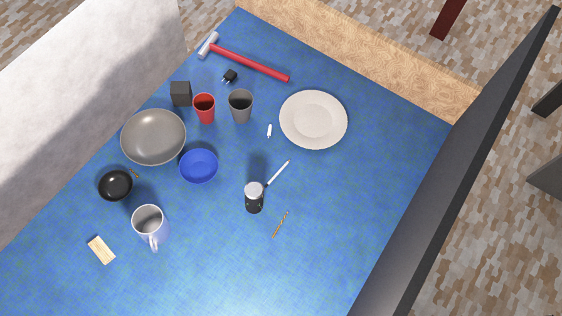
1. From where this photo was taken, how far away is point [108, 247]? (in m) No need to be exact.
1.2 m
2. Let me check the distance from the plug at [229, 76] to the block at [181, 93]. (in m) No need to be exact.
0.2 m
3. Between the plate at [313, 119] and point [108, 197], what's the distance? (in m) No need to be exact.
0.7 m
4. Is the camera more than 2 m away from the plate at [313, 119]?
no
